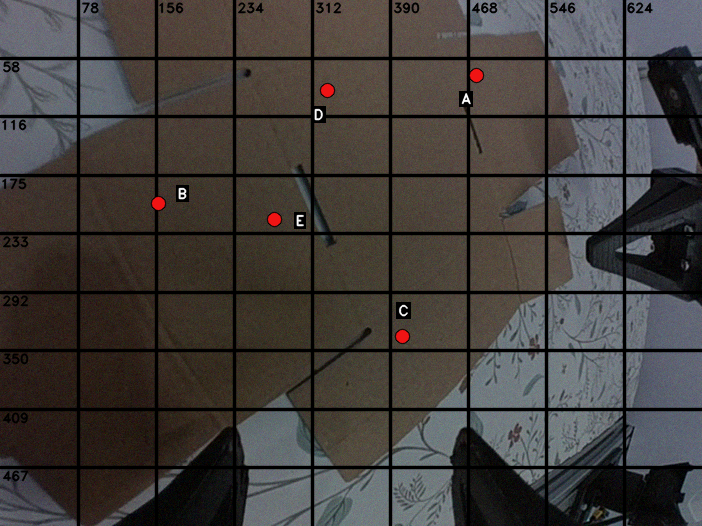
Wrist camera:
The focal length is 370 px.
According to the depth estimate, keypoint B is ten centimetres from the camera.
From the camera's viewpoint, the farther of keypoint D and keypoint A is keypoint A.
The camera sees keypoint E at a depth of twelve centimetres.
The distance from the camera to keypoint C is sixteen centimetres.
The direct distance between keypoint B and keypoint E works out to four centimetres.
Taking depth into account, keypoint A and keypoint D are eleven centimetres apart.
